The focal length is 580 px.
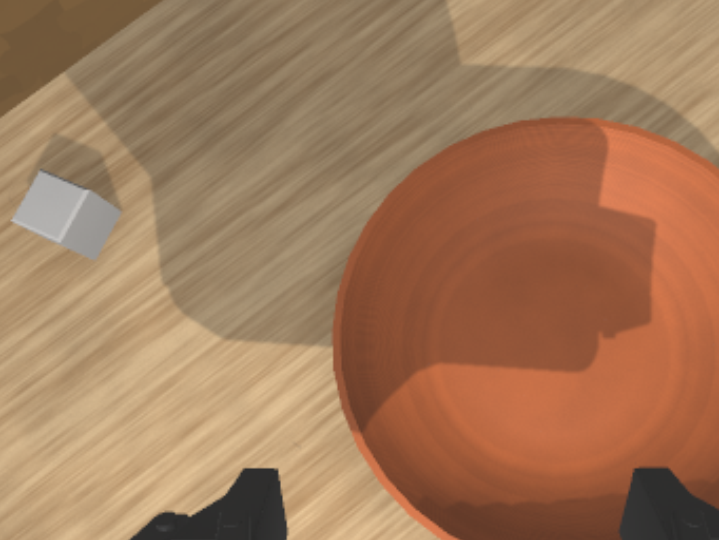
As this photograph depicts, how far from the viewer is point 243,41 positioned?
0.304 meters

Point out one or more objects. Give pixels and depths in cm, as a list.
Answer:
- cube (66, 214): 26.1 cm
- bowl (568, 340): 22.7 cm

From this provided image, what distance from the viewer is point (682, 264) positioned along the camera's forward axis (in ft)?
0.725

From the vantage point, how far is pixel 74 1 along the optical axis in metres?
1.345

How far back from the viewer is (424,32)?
0.288m

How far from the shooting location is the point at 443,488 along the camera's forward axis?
0.204m

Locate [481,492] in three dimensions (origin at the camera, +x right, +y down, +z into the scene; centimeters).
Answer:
(4.7, 8.5, 20.5)

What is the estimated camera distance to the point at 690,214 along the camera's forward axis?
217 millimetres

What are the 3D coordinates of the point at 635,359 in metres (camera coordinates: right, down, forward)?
(0.112, 0.037, 0.220)

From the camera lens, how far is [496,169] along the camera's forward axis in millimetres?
236

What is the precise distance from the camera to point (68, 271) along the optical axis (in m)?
0.283
